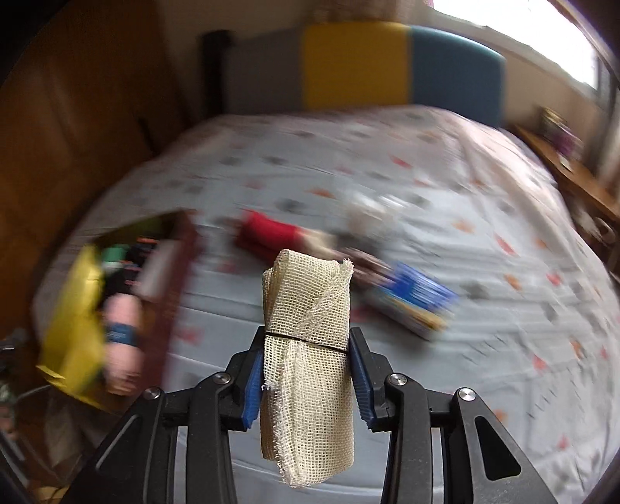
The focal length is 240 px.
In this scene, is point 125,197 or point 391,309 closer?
point 391,309

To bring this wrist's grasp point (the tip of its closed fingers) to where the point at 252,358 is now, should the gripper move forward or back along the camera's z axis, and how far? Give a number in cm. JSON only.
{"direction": "back", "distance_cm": 4.1}

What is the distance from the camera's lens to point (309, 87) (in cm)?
68.1

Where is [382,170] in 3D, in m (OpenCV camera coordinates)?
(0.135, -0.183, 0.395)

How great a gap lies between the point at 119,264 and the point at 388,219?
14.98 inches

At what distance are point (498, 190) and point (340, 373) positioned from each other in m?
0.440

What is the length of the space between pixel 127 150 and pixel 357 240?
1227 mm

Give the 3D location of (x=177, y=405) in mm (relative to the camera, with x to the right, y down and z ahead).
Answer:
(-46, 47, 64)

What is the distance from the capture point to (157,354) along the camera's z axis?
0.641ft

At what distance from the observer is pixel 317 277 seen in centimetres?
11.7

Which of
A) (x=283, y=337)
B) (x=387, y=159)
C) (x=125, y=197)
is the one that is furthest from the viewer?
(x=125, y=197)

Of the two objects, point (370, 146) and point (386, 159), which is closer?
point (386, 159)

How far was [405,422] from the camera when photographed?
0.181 ft

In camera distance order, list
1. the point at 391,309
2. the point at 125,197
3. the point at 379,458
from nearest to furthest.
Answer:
1. the point at 379,458
2. the point at 391,309
3. the point at 125,197

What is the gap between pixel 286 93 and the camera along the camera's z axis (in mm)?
719

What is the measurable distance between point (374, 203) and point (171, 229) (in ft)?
0.944

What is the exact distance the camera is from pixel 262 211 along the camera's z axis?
1.139 feet

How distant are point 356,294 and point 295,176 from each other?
254mm

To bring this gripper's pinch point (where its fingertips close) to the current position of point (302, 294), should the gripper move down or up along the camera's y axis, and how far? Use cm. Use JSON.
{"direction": "up", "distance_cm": 2.5}

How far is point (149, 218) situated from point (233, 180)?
17.9 centimetres

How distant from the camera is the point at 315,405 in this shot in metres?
0.084

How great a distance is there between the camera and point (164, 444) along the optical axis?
0.163 feet

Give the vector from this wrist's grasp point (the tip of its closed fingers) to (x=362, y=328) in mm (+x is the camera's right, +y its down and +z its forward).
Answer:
(51, 21, 97)

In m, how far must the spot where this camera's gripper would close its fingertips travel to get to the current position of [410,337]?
0.134

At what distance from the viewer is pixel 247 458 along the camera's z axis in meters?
0.155

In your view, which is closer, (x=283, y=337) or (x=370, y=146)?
(x=283, y=337)

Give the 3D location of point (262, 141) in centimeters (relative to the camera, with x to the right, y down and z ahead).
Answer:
(-10.9, -30.4, 49.8)
